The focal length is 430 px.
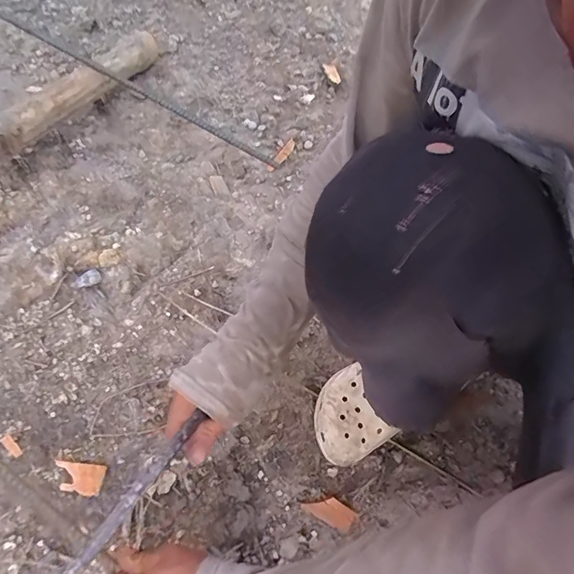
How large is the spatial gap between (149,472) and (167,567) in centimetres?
9.6

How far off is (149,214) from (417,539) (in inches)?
21.53

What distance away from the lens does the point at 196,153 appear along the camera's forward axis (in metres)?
0.741

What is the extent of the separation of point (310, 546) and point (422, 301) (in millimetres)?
456

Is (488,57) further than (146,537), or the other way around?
(146,537)

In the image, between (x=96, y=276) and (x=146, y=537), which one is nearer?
(x=146, y=537)

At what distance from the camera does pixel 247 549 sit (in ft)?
1.709

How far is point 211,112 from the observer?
0.758 meters

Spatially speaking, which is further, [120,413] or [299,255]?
[120,413]

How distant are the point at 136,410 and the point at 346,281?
400 mm

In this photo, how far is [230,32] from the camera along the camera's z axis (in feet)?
2.844

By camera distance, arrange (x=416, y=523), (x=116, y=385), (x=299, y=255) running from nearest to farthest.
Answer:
(x=416, y=523), (x=299, y=255), (x=116, y=385)

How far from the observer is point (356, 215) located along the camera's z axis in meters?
0.240

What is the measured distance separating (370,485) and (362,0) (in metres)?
1.048

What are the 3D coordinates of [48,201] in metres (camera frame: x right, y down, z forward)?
(-0.348, -0.125, 0.624)

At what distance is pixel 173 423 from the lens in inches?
15.55

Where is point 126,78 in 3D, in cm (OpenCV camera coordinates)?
(-27.0, -35.1, 71.9)

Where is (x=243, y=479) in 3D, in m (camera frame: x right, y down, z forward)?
(-0.057, 0.253, 0.563)

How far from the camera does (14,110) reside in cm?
57.8

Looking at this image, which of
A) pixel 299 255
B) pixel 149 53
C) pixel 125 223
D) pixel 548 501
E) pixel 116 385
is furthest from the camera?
pixel 149 53

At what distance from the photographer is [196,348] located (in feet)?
1.923

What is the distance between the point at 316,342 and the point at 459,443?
0.253 m

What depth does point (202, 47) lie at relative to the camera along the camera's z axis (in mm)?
825
